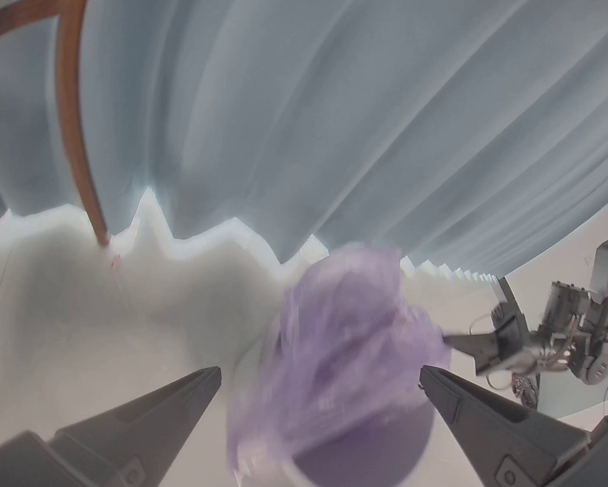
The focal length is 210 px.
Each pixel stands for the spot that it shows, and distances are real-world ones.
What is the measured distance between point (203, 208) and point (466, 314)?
1208mm

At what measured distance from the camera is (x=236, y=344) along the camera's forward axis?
341 millimetres

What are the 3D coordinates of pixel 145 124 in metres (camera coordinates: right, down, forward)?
(-0.236, -0.183, 0.257)

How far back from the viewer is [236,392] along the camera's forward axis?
0.960 ft

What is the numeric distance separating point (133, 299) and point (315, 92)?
0.421m

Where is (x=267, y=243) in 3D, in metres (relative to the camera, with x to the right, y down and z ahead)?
(-0.075, 0.000, 0.438)

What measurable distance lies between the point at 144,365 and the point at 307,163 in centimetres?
39.4

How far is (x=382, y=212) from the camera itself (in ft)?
1.377

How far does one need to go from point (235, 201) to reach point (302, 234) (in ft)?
0.485

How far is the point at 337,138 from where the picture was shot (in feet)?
0.888

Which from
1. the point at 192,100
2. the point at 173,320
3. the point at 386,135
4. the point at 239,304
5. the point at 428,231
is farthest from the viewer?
the point at 428,231

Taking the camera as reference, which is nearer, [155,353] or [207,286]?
[155,353]

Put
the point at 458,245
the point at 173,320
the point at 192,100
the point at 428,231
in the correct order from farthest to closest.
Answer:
the point at 458,245
the point at 428,231
the point at 173,320
the point at 192,100

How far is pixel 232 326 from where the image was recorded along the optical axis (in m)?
0.357

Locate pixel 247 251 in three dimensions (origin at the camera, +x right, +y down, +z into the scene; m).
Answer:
(-0.125, 0.017, 0.463)

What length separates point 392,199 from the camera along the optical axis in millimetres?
396

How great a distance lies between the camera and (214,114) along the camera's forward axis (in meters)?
0.221

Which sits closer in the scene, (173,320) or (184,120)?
(184,120)

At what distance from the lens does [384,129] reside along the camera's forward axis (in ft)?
0.771

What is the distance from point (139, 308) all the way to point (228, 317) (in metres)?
0.156

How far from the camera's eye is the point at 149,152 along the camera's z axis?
28.7cm

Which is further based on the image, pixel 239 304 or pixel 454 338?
pixel 239 304

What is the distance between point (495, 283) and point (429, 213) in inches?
75.08
